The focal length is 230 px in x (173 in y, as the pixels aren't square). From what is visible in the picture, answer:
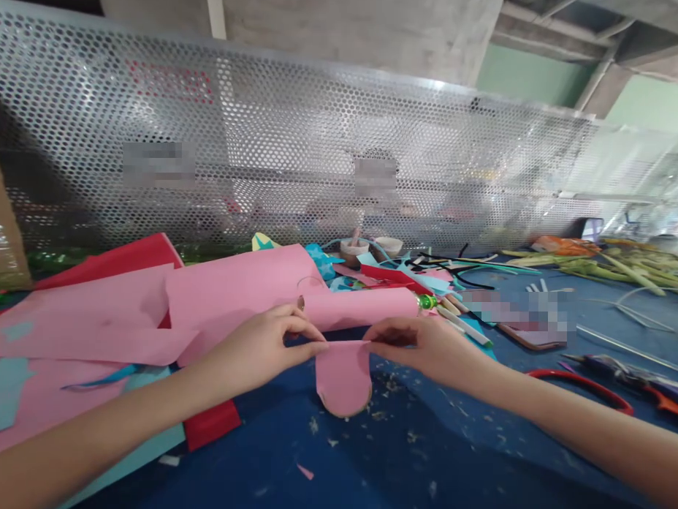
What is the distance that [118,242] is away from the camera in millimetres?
611

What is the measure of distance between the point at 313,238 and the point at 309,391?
1.564 ft

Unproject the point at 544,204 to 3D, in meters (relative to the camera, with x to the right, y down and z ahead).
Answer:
(0.622, -0.202, 0.690)

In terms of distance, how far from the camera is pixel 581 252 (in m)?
0.749

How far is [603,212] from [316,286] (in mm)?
1199

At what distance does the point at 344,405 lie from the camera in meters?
0.229

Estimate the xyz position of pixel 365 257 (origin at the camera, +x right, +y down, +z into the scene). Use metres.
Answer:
(0.061, 0.008, 0.526)

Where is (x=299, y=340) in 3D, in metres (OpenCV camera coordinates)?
(-0.044, 0.127, 0.259)

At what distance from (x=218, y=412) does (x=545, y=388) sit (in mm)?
280

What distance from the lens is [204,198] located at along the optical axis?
639 mm

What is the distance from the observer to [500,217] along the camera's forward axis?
0.704 meters

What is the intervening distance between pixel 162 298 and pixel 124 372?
0.142 m

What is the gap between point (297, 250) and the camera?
46.9cm

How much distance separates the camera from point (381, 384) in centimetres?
25.7

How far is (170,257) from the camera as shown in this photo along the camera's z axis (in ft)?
1.342

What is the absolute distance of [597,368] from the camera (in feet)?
0.940
